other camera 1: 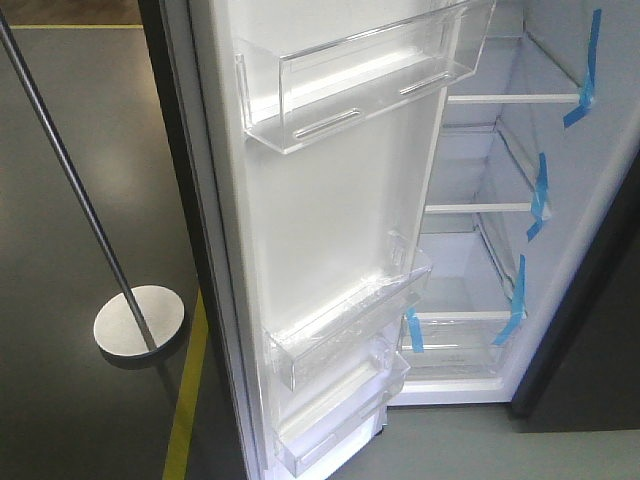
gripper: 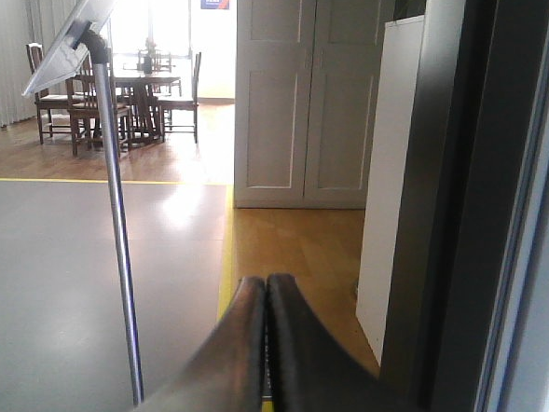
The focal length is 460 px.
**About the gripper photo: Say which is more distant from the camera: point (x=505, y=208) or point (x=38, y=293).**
point (x=38, y=293)

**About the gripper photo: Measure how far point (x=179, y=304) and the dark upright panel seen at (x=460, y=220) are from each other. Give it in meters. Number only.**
1.78

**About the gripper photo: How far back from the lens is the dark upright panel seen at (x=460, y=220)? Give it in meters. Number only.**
0.38

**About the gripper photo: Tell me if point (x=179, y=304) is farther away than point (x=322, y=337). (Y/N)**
Y

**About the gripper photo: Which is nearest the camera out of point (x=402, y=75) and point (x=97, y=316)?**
point (x=402, y=75)

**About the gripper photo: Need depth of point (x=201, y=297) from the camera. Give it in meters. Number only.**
2.07

